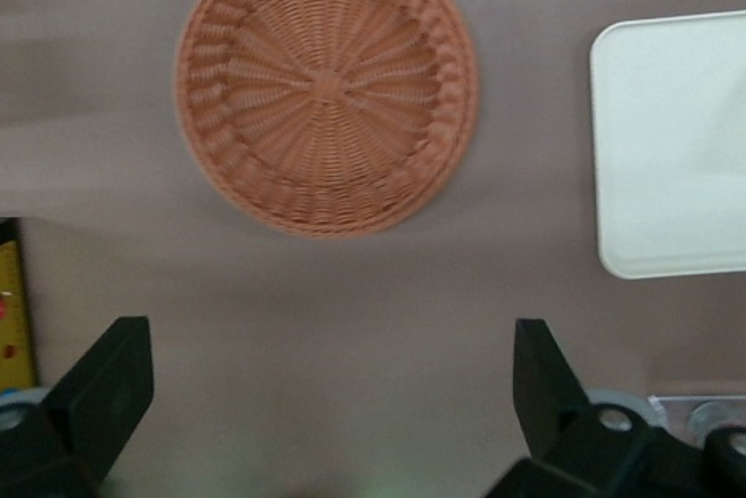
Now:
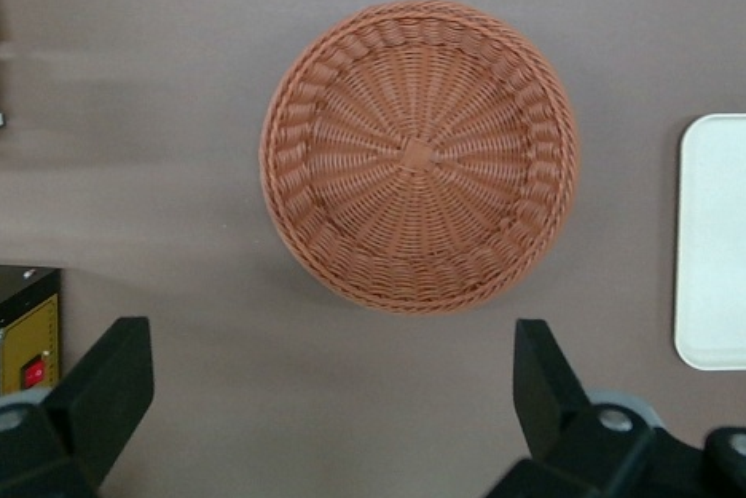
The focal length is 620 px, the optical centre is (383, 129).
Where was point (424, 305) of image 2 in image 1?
[342, 227]
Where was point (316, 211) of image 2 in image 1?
[237, 147]
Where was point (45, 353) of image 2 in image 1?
[6, 294]
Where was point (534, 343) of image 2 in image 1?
on the gripper
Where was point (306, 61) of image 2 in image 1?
[206, 2]
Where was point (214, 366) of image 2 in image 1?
[164, 300]
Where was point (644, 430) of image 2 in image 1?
on the gripper
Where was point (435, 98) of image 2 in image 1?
[341, 28]
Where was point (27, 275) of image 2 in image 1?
out of view
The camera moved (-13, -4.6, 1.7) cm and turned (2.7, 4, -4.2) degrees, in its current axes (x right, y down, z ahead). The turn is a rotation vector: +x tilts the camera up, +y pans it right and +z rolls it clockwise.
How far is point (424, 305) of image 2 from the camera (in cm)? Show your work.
In image 1: (342, 227)
Lens distortion: small
Without the rotation = (342, 227) rotated by (-2.7, -4, 4.2) degrees = (289, 253)
Parallax in x = 289 - 424 = -135 px
Pixels from centre = 289 - 383 = -94 px
Depth = (focal length * move right - pixels from centre * move ahead) / parallax = (620 * (-13) - (-94) * 1.7) / (-135) = (-8060 - (-159.8)) / (-135) = -7900.2 / (-135) = 58.5 cm
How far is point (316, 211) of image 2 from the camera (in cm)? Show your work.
In image 1: (237, 147)
Lens distortion: small
Without the rotation = (237, 147) rotated by (-2.7, -4, 4.2) degrees = (188, 164)
Parallax in x = 188 - 316 = -128 px
Pixels from centre = 188 - 383 = -195 px
Depth = (focal length * move right - pixels from centre * move ahead) / parallax = (620 * (-13) - (-195) * 1.7) / (-128) = (-8060 - (-331.5)) / (-128) = -7728.5 / (-128) = 60.4 cm
